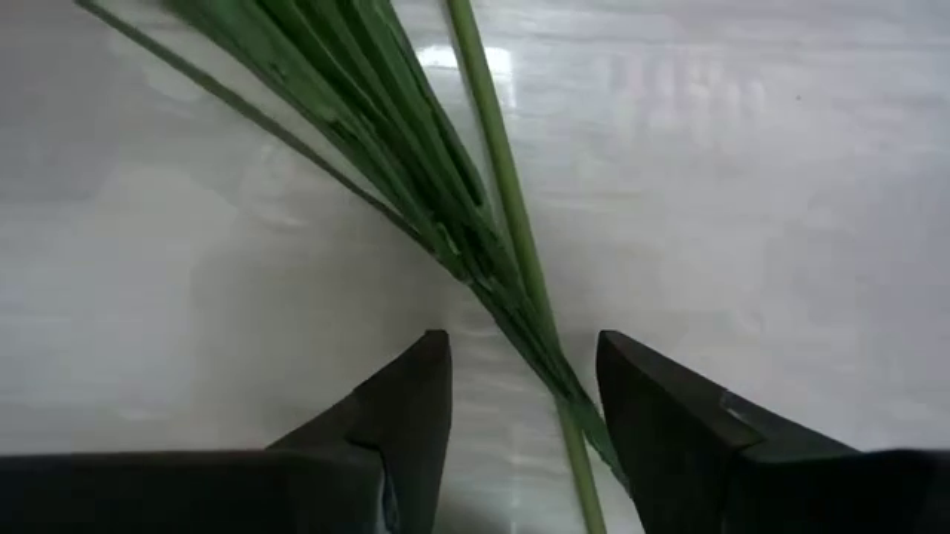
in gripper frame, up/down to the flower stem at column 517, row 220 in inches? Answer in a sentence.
In the gripper frame, the vertical correction needed to align with the flower stem at column 517, row 220 is 1.2in up.
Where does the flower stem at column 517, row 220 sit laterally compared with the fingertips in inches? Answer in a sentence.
Relative to the jaws, the side-to-side position of the flower stem at column 517, row 220 is 0.1in left.
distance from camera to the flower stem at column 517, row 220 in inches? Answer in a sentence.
As far as I can tell, the flower stem at column 517, row 220 is 4.0in from the camera.
